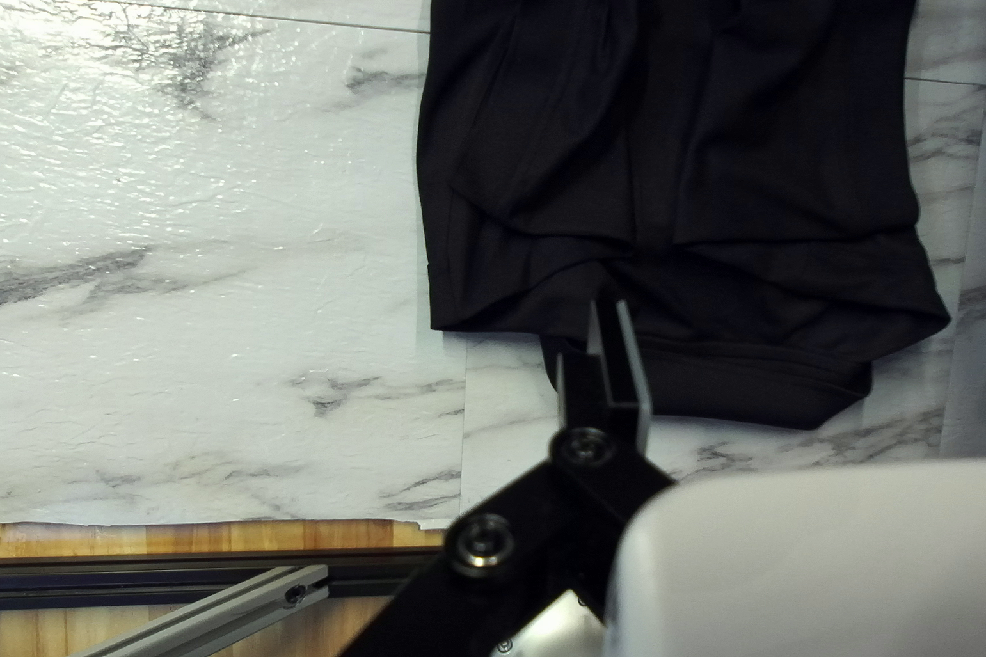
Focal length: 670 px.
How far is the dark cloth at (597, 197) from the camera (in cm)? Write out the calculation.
Real size ≈ 27.8 cm
Edges: (421, 197), (915, 197)
Apparent size = 915 − 421 = 494 px
Distance = focal length × real size ÷ apparent size = 670 × 27.8 ÷ 494 = 37.7 cm
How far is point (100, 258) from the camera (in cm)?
35.0
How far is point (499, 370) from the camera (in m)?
0.39
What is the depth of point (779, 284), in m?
0.38
